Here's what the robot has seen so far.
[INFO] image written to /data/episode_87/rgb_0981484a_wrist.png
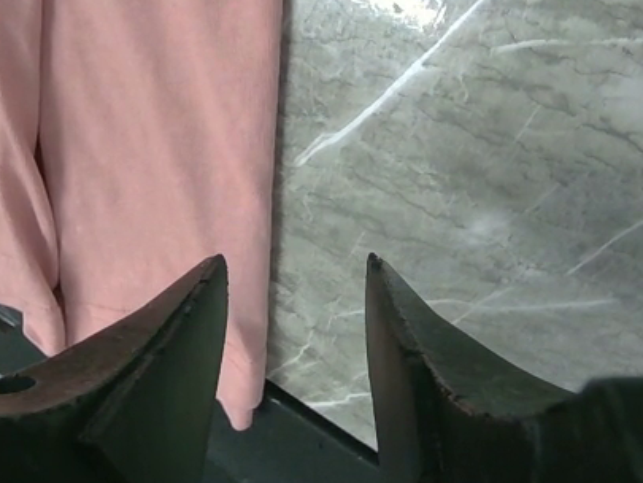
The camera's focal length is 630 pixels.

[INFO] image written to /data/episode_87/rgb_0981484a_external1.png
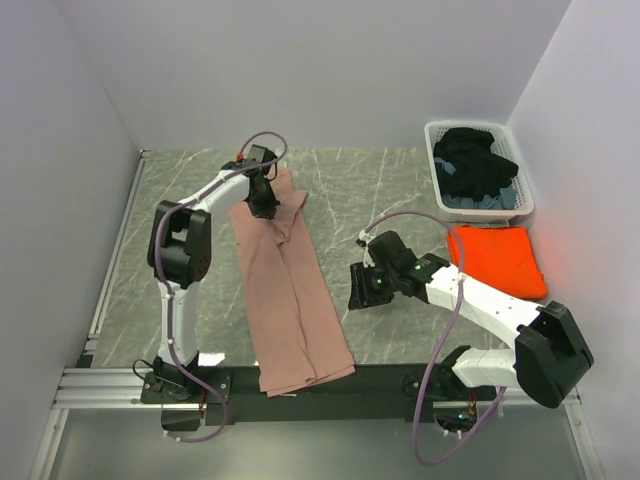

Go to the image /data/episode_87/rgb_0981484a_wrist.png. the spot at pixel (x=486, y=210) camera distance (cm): 19
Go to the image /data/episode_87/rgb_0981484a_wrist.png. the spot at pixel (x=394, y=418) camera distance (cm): 9
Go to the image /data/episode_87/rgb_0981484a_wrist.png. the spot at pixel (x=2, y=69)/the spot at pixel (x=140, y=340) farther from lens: spot at pixel (x=2, y=69)
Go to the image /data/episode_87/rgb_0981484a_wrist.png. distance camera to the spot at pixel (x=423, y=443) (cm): 7
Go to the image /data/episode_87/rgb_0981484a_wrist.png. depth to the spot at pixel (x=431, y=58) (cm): 18
